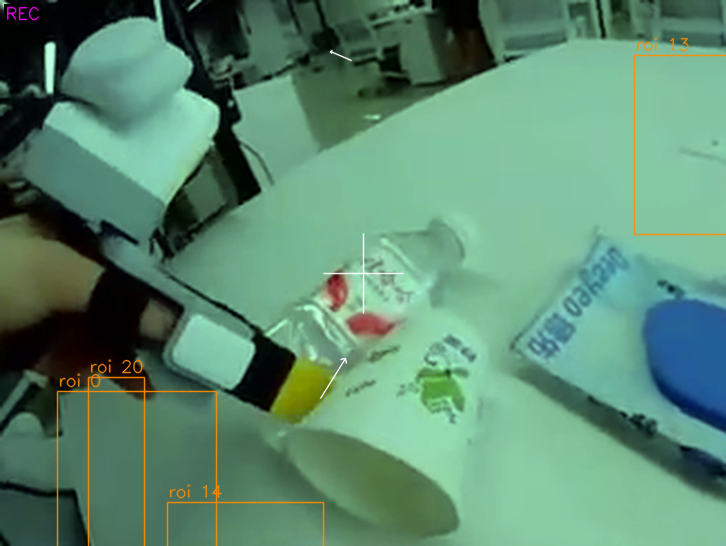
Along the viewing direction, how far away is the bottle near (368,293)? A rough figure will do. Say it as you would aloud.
twenty-five centimetres

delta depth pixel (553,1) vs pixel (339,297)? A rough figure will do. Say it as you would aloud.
two hundred eleven centimetres

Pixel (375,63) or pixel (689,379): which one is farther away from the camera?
pixel (375,63)

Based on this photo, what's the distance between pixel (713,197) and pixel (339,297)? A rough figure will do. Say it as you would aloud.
thirty centimetres

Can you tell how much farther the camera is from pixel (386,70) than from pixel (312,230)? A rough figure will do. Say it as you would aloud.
four hundred centimetres

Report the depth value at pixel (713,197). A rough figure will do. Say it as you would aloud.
thirty centimetres

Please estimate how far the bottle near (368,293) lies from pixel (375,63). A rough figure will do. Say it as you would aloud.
four hundred eighty-five centimetres

